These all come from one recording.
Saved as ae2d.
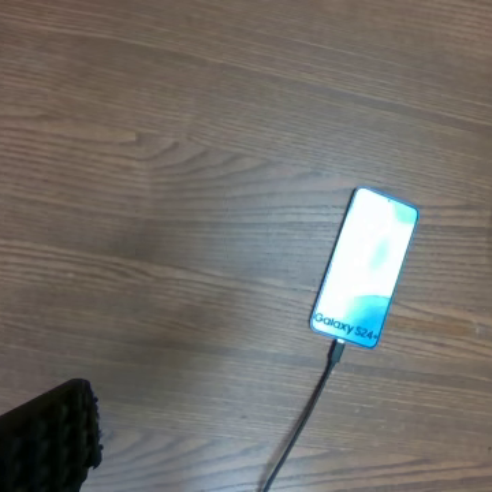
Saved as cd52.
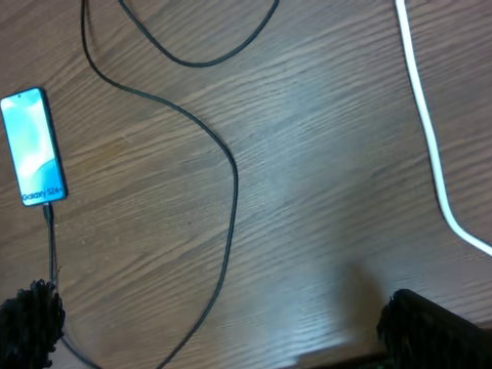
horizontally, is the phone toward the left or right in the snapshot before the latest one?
Right

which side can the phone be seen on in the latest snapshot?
Left

